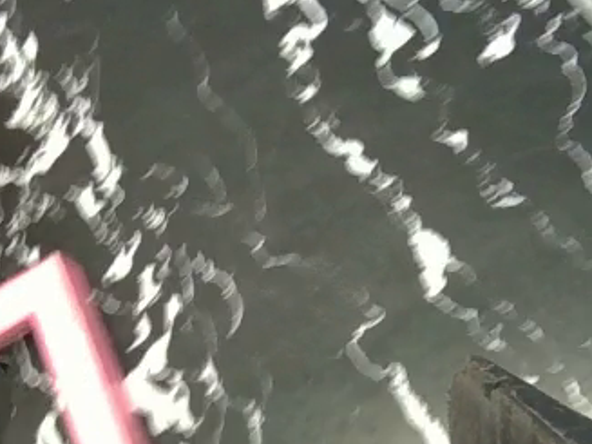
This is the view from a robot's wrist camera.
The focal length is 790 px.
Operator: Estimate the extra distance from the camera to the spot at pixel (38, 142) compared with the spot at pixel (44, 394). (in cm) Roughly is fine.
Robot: That's about 6 centimeters.
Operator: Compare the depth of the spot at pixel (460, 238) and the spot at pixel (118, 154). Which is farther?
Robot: That's the spot at pixel (118, 154).
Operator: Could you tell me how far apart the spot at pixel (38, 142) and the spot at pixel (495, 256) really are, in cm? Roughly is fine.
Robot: Approximately 23 centimeters.
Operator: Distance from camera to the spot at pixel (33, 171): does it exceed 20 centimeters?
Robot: Yes
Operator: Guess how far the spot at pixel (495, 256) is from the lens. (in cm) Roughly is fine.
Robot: 31 centimeters from the camera.
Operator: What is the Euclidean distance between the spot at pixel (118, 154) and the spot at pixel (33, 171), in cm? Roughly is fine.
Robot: That's roughly 5 centimeters.
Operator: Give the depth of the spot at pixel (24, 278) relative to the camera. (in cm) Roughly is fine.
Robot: Maybe 35 centimeters.
